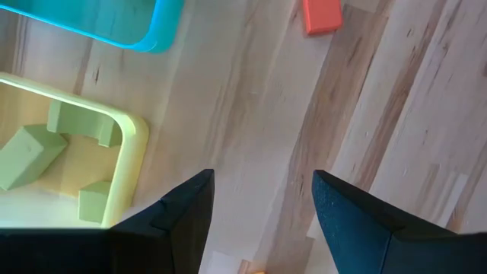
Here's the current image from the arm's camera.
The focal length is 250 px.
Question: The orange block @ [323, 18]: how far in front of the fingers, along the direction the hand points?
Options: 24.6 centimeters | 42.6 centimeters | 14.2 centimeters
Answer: 14.2 centimeters

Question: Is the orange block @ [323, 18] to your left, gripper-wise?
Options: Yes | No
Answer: No

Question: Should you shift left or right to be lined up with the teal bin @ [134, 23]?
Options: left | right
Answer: left

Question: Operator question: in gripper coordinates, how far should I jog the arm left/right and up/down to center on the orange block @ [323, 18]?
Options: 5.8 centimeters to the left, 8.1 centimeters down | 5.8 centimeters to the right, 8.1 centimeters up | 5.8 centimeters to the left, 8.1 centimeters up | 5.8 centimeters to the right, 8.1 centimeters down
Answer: 5.8 centimeters to the right, 8.1 centimeters up

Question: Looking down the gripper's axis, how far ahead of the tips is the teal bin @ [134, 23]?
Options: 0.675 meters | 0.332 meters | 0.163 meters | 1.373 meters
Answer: 0.163 meters

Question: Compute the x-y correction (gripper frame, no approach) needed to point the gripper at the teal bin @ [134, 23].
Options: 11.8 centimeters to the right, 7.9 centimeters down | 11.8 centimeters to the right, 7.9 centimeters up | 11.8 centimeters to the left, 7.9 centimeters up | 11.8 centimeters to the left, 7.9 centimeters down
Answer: 11.8 centimeters to the left, 7.9 centimeters up

